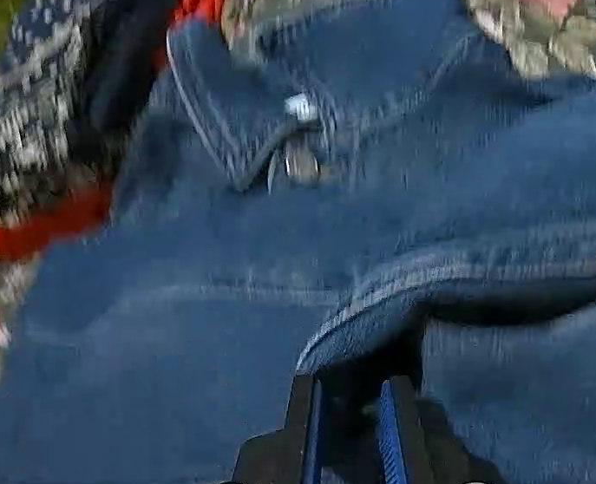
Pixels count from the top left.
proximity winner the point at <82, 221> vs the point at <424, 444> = the point at <424, 444>
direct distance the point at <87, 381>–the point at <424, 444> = 211 millimetres
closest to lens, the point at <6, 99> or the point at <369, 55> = the point at <369, 55>
